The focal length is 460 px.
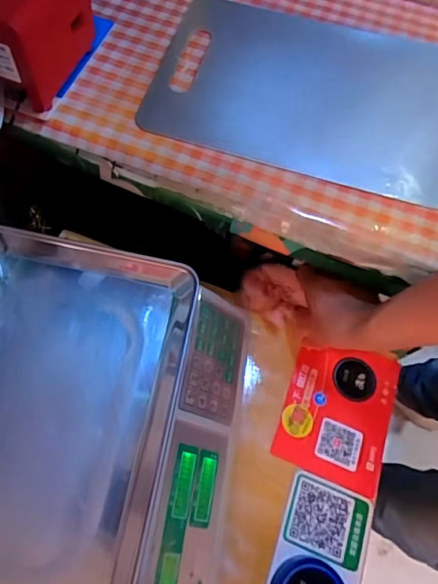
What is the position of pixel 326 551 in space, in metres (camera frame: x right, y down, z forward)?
(0.106, 0.260, 0.508)

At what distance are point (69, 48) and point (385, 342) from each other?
0.448 metres

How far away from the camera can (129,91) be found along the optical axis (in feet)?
1.645

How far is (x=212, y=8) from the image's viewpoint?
0.564 meters

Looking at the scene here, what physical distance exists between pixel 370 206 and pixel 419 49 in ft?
0.830

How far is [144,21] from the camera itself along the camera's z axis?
552 mm

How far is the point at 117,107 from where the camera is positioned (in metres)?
0.489

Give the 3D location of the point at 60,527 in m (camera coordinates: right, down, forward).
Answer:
(-0.194, 0.283, 0.577)

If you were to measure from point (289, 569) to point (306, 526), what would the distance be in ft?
0.143

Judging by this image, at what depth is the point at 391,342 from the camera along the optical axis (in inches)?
18.21

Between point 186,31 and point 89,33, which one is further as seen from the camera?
point 186,31

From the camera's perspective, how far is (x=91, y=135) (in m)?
0.478

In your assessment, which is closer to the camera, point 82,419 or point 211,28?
point 211,28

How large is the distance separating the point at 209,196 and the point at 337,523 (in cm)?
36.7

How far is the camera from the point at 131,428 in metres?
0.665

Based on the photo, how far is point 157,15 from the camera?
558 mm

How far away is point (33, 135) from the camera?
486 mm

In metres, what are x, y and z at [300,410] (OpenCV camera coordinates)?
(0.092, 0.134, 0.557)

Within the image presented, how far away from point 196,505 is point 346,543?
0.555 ft

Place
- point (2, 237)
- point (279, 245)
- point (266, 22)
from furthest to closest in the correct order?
1. point (266, 22)
2. point (279, 245)
3. point (2, 237)

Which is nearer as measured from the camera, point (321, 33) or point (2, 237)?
point (2, 237)

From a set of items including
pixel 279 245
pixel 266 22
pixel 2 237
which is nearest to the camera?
pixel 2 237

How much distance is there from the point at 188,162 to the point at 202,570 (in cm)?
40.8
